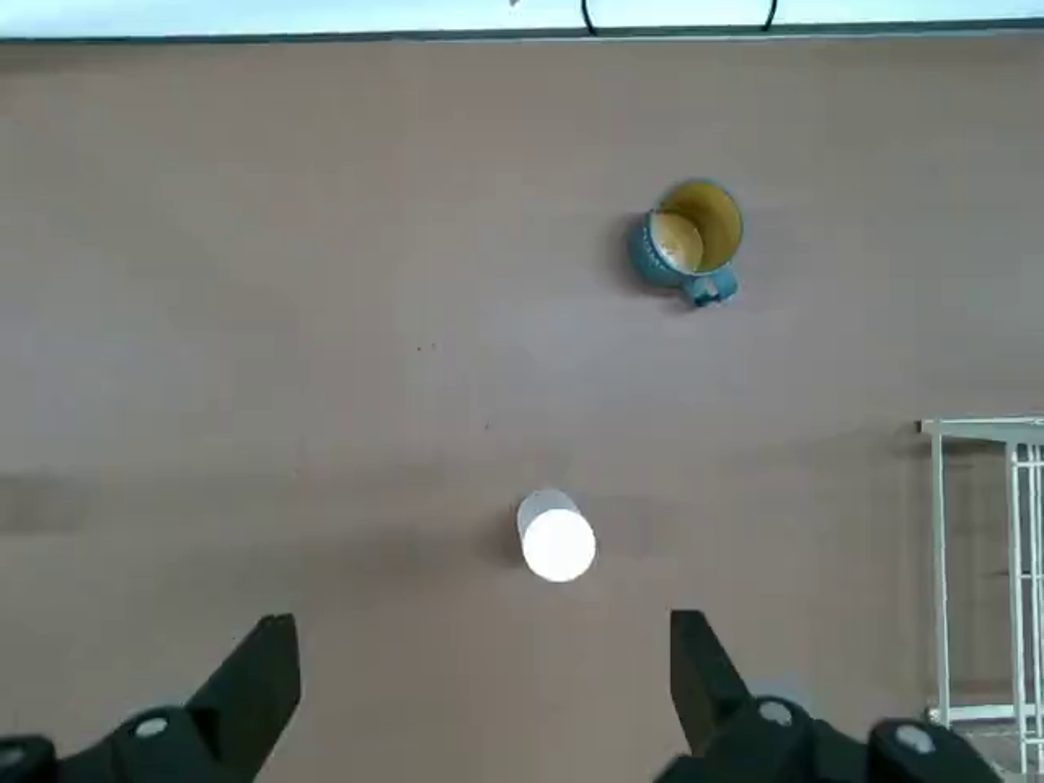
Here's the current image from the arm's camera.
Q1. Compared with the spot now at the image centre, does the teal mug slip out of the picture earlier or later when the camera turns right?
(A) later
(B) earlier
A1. (A)

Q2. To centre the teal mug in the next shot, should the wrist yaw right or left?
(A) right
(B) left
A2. (A)

